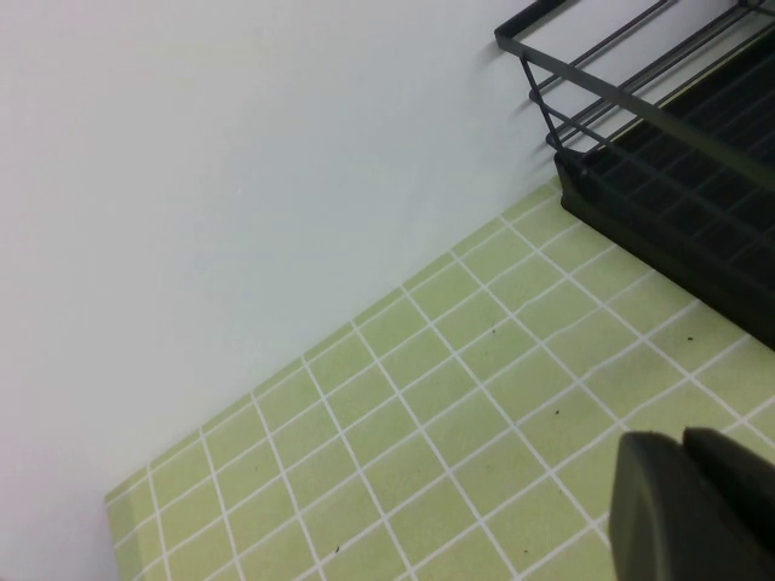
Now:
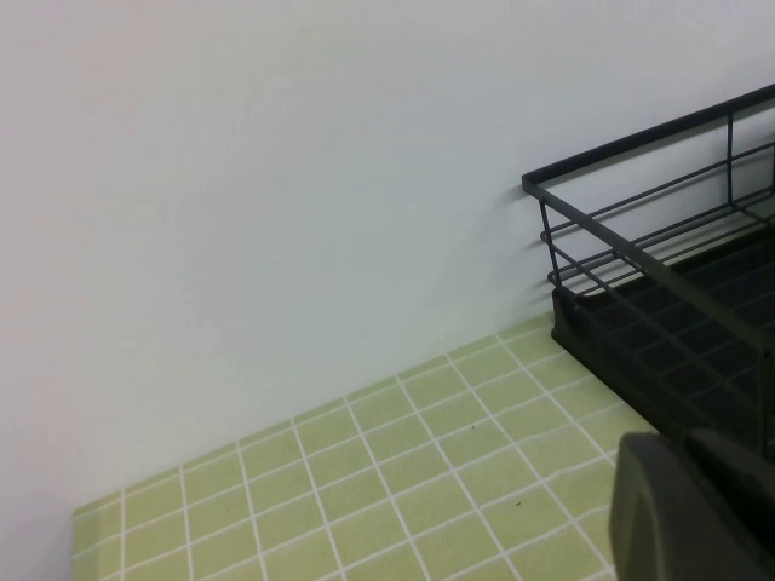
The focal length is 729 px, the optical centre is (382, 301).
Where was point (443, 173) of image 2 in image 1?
[402, 53]
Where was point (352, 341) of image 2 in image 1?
[345, 264]
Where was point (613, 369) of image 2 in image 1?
[636, 236]
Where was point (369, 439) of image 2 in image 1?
[387, 365]
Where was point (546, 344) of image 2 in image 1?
[558, 217]
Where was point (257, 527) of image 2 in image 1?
[290, 484]
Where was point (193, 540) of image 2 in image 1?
[228, 509]
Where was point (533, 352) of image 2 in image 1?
[545, 230]
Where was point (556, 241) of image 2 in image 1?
[545, 99]
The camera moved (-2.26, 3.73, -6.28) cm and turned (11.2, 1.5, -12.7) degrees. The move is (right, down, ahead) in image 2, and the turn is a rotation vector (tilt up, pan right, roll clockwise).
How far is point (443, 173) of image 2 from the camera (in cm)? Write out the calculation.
Same point in image 1: (402, 53)
Lens distortion: small
With the camera's turn undone = (402, 53) rotated by (-11.2, -1.5, 12.7) degrees = (419, 211)
Disparity in y = 211 − 173 = 38 px
Pixels from centre = 211 − 301 = -90 px
Depth = (focal length × move down − pixels from centre × move ahead) ÷ disparity = (729 × 3.73 − (-90) × (-6.28)) ÷ 38 = (2719.17 − 565.2) ÷ 38 = 2153.97 ÷ 38 = 56.7 cm
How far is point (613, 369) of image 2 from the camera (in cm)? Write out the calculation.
Same point in image 1: (636, 236)
Lens distortion: small
With the camera's turn undone = (636, 236) rotated by (-11.2, -1.5, 12.7) degrees = (609, 433)
Disparity in y = 433 − 369 = 64 px
Pixels from centre = 433 − 301 = 132 px
Depth = (focal length × move down − pixels from centre × move ahead) ÷ disparity = (729 × 3.73 − 132 × (-6.28)) ÷ 64 = (2719.17 − (-828.96)) ÷ 64 = 3548.13 ÷ 64 = 55.4 cm
